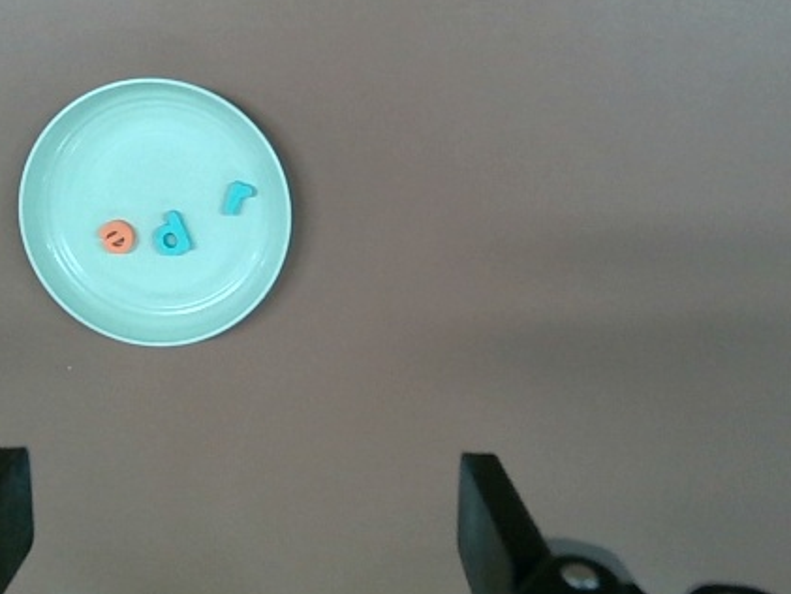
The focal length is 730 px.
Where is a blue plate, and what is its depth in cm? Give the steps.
Position in the image: (141, 149)
Edge pixels: (19, 212), (290, 212)
Span in the image = 290 − 19 = 271 px
Physical span ≈ 19.8 cm
Distance from the camera = focal length × physical span ÷ span in the image = 730 × 19.8 ÷ 271 = 53.3 cm
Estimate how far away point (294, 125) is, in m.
0.537
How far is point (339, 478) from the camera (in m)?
0.590
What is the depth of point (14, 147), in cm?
54.8
